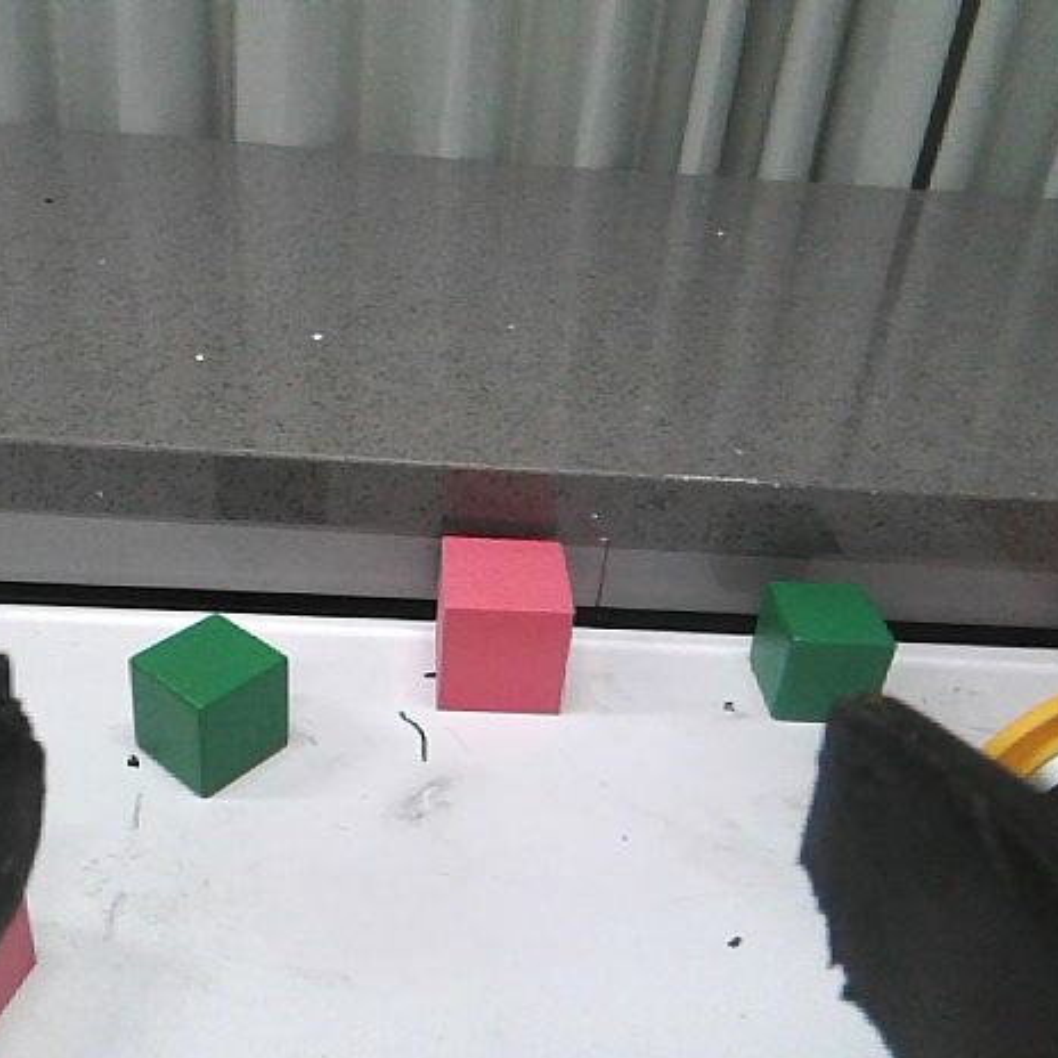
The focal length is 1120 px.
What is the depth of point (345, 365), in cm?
63.0
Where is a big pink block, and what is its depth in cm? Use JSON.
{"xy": [507, 609], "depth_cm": 49.8}
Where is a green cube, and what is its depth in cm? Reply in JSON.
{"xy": [208, 689], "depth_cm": 45.4}
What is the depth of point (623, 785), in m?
0.493
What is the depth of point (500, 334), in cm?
68.8
